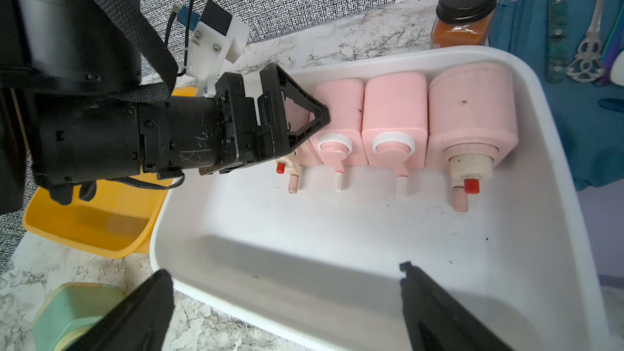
> is the spice jar on the right or left of the robot hand in this shot?
right
> To reach the pink sharpener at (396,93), does the white storage box at (290,261) need to go left or right, judging by the image?
right
> moving the gripper 29 centimetres forward: do the fingertips end up past the white storage box at (290,261)? Answer yes or no.
yes
